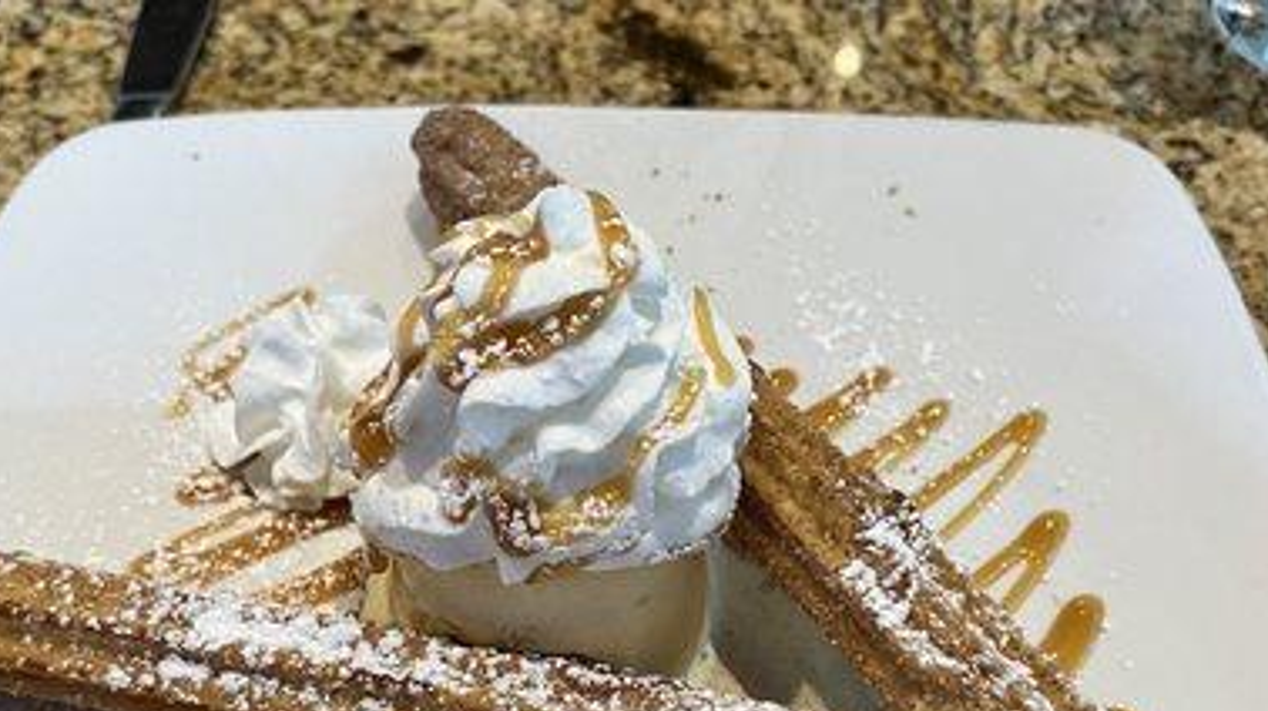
Is the point at (669,206) or is the point at (1142,605) the farther one from the camera? Answer in a sentence. The point at (669,206) is further.
distance from camera to the whipped cream swirl located at (551,400) in cm? Tell me briefly. About 35.3 cm.
Estimate the camera's range to the point at (987,169). Use cm. Tell me briefly. Looks like 44.9 cm.
Tell me the distance from the viewpoint to the point at (585,685). Use cm. Tell me briefly. Depth: 37.0 cm.
